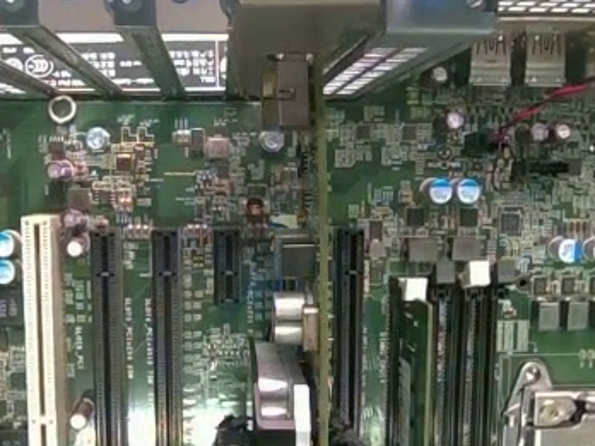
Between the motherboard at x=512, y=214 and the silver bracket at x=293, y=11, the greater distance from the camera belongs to the motherboard.
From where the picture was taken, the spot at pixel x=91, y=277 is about 22 cm away.
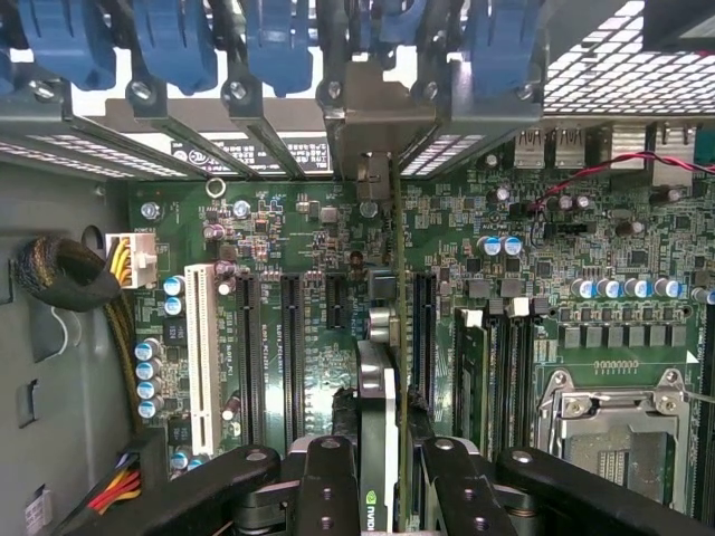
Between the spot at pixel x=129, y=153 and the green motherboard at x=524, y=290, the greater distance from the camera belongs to the green motherboard at x=524, y=290.
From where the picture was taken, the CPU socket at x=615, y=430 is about 21 cm away.
